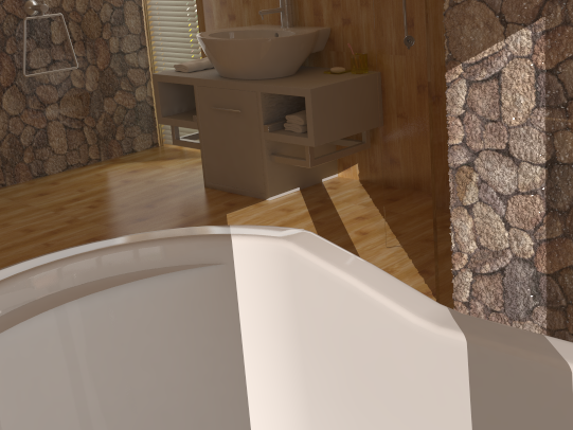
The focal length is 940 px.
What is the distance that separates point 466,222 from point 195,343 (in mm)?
1152

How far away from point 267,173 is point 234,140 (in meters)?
0.25

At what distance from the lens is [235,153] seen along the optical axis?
4.66 meters

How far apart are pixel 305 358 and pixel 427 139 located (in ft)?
6.22

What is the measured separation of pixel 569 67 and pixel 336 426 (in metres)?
1.19

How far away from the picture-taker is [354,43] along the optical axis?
4.58 metres

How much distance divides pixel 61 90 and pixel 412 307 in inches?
159

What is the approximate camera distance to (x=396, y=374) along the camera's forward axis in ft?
5.63

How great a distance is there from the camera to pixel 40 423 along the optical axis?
5.93ft

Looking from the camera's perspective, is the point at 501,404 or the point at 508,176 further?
the point at 508,176

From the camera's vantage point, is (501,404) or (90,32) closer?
(501,404)

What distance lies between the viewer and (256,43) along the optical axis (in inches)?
173

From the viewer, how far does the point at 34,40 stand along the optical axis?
5180mm

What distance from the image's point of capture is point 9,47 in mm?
5082

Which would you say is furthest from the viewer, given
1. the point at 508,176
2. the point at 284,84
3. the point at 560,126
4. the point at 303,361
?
the point at 284,84

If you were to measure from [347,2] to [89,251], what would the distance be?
295 cm

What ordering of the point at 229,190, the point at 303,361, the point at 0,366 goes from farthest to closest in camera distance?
the point at 229,190 → the point at 303,361 → the point at 0,366

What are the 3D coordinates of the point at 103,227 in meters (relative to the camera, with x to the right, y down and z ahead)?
(-0.83, 0.05, 4.39)

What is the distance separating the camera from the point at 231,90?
456cm

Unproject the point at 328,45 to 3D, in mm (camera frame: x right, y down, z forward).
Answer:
(213, -856, 4703)

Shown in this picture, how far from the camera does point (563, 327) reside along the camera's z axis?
2662mm

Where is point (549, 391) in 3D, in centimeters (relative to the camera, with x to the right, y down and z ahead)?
(42, 28, 149)

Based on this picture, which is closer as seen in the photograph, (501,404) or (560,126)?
(501,404)
